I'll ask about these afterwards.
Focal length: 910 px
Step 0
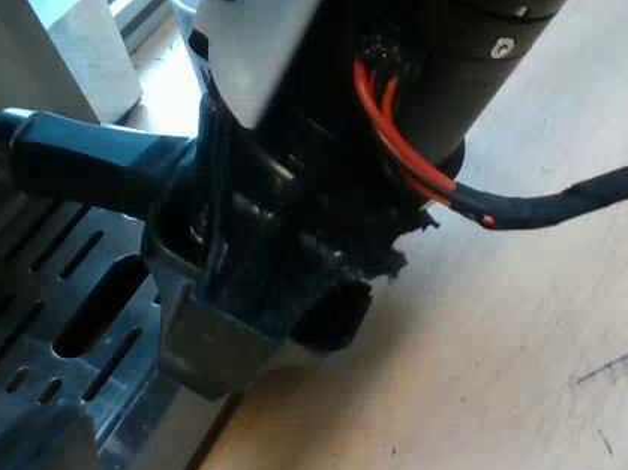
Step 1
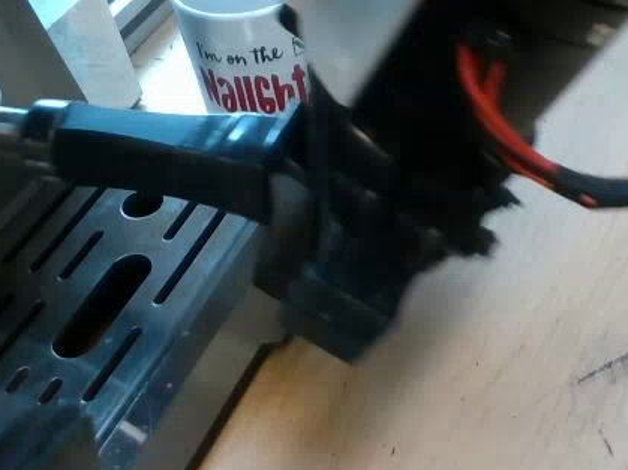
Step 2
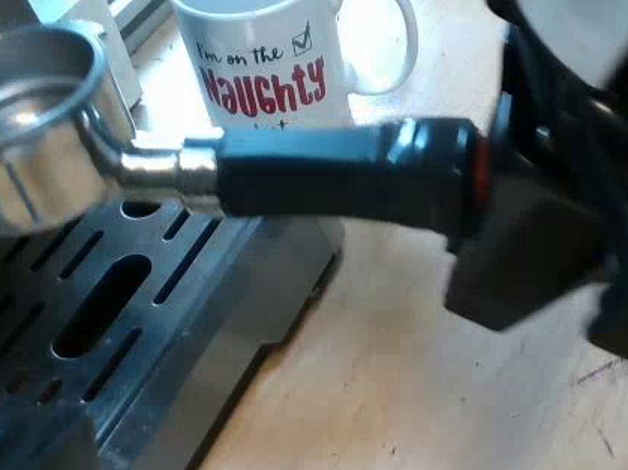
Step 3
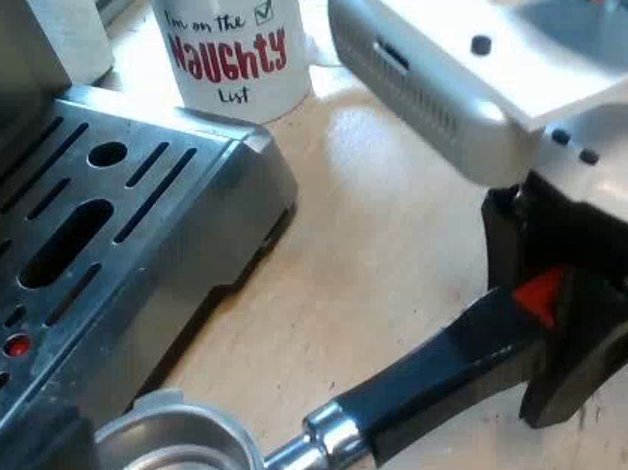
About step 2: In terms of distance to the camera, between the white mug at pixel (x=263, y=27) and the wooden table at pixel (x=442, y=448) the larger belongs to the white mug.
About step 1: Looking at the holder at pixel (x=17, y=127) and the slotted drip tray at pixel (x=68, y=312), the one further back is the slotted drip tray.
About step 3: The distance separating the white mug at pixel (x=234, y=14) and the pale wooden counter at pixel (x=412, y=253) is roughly 160mm.
